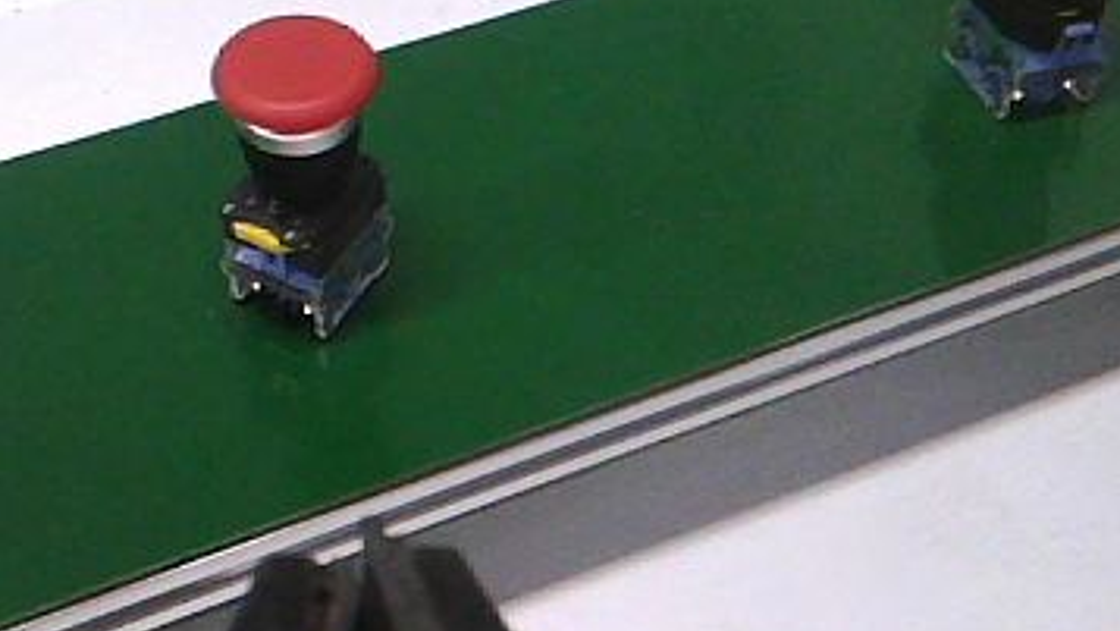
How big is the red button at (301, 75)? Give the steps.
Actual span ≈ 3.5 cm
Opposite edges: (214, 75), (378, 75)
Apparent span = 378 - 214 = 164 px
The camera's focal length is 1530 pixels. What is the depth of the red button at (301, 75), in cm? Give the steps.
Distance = focal length × actual span / apparent span = 1530 × 3.5 / 164 = 32.7 cm
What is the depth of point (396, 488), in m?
0.361
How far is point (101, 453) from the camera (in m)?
0.368
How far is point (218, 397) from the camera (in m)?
0.378
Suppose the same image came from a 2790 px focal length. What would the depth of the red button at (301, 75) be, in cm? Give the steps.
Distance = focal length × actual span / apparent span = 2790 × 3.5 / 164 = 59.5 cm
